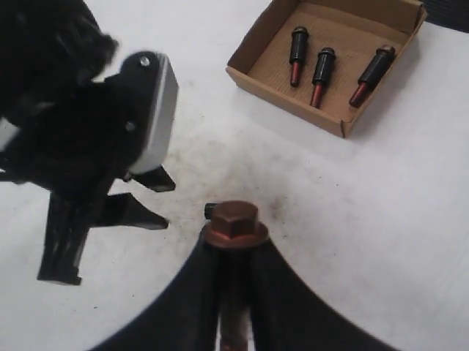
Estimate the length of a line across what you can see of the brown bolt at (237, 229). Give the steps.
True span: about 1.4 cm
Opposite edges: (237, 200), (237, 248)
Apparent span = 248 - 200 = 48 px
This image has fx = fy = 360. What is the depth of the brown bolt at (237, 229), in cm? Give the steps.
Depth = focal length * true span / apparent span = 360 * 1.4 / 48 = 10.5 cm
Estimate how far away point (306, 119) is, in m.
0.40
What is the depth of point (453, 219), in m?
0.32
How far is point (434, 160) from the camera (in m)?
0.35
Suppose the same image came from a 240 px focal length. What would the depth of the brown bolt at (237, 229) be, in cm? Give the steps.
Depth = focal length * true span / apparent span = 240 * 1.4 / 48 = 7.0 cm
